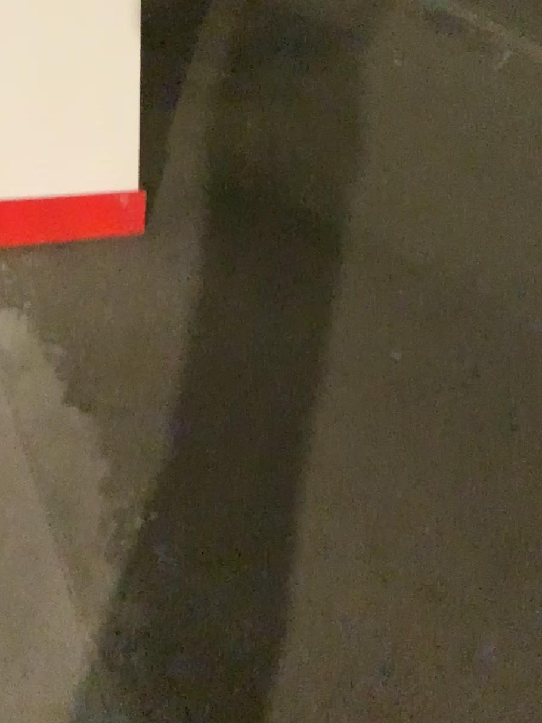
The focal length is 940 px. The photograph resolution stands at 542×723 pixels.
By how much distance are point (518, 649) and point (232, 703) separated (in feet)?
1.80

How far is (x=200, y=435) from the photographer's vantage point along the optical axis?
217 cm

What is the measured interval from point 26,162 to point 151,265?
0.48 metres

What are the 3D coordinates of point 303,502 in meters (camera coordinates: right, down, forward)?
(0.07, 0.30, 2.03)

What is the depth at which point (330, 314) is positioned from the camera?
8.69 feet

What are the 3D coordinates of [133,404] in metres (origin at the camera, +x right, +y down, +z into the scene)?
(-0.32, 0.10, 2.20)

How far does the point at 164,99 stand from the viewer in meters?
4.18

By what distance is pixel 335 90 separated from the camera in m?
4.52

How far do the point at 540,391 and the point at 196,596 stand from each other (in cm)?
116

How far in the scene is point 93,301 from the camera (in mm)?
2549

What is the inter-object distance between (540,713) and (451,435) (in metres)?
0.76

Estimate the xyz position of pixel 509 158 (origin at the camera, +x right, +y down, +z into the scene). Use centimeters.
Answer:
(103, -87, 402)

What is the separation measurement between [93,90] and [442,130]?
1954 millimetres

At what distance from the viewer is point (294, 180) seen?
346 centimetres

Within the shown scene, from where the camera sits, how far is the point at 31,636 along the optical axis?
1657 mm

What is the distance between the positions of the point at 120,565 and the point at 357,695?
0.50m

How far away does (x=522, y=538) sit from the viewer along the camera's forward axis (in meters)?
2.02

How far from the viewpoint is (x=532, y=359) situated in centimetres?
260
